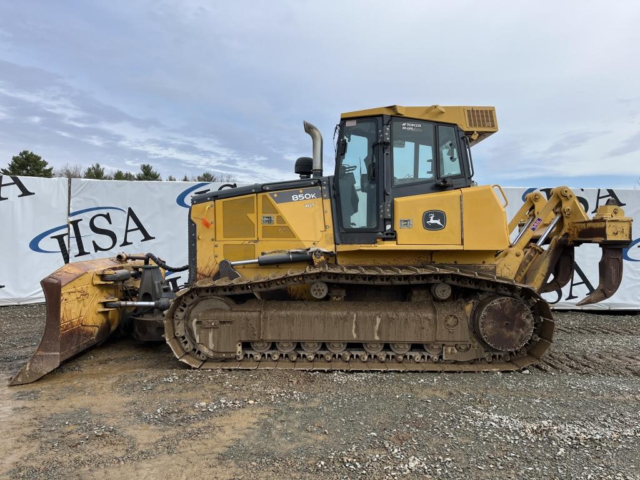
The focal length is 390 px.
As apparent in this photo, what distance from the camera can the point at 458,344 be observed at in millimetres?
5062

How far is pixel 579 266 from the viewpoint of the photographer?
32.1ft

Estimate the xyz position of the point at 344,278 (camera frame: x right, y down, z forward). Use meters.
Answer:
(0.31, 0.49, 4.97)

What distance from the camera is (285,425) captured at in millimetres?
3535

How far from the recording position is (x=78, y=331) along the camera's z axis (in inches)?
203

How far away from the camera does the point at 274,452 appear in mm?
3074

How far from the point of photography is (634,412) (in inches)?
153

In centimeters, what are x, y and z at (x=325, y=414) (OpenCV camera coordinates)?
(5, 167, 375)

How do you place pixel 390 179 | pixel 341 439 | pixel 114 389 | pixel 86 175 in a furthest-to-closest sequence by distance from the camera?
1. pixel 86 175
2. pixel 390 179
3. pixel 114 389
4. pixel 341 439

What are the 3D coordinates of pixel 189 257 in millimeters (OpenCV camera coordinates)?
(-1887, 248, 5672)

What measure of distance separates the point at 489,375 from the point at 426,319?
0.99 meters

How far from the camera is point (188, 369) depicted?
4.97 metres

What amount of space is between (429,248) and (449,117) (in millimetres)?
1890

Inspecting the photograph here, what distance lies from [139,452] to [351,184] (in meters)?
3.76

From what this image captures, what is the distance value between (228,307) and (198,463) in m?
2.31

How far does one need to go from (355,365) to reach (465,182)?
2844 millimetres

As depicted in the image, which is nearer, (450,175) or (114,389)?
(114,389)

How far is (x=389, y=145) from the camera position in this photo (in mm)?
5203

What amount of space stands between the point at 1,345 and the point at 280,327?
15.3ft

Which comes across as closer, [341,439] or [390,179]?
[341,439]

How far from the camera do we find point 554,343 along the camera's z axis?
21.6 feet

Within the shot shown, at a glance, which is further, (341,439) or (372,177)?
(372,177)

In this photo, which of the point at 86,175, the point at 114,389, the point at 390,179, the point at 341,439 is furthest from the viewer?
the point at 86,175
